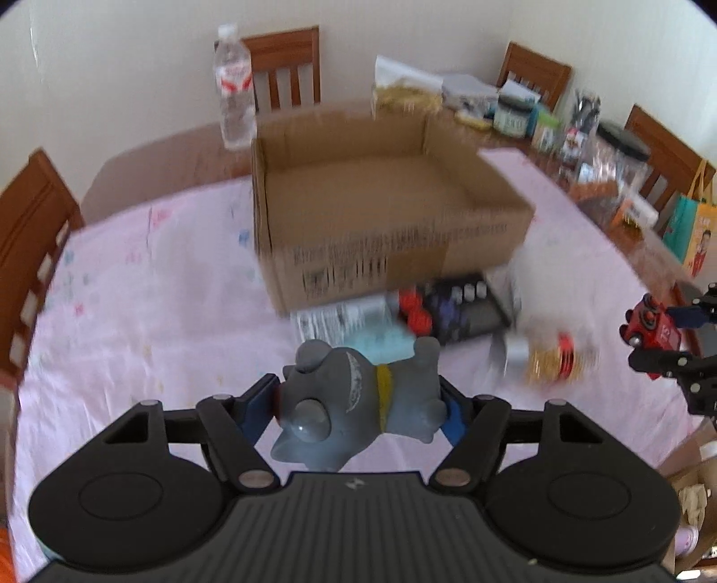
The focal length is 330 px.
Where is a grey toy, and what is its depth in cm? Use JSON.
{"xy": [337, 402], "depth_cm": 11.7}
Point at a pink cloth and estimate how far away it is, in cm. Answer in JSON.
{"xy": [157, 308], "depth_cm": 28.5}
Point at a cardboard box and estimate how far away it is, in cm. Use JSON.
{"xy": [364, 205], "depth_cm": 36.6}
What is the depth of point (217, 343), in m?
0.266
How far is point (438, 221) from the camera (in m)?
0.247
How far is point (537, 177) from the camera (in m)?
0.454
